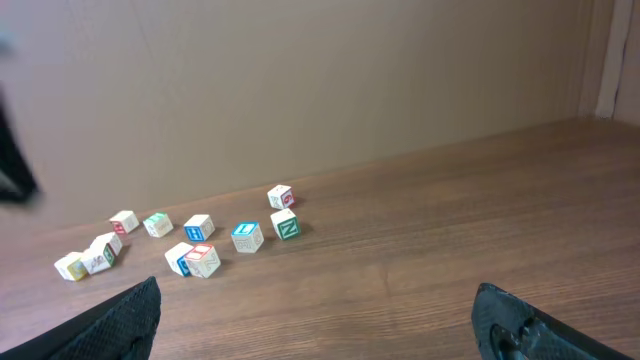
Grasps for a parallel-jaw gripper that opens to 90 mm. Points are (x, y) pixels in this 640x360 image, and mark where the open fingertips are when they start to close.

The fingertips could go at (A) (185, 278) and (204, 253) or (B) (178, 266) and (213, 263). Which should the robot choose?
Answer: A

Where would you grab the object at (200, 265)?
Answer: [[192, 286], [224, 248]]

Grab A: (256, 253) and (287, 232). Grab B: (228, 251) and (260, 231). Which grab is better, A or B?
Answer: B

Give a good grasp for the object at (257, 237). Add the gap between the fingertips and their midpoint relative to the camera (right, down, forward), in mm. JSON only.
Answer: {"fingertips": [[231, 242], [269, 243]], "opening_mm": 64, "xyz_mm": [-94, 89, 454]}

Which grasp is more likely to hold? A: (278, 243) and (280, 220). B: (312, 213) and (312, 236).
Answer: A

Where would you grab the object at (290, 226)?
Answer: [[263, 229], [312, 228]]

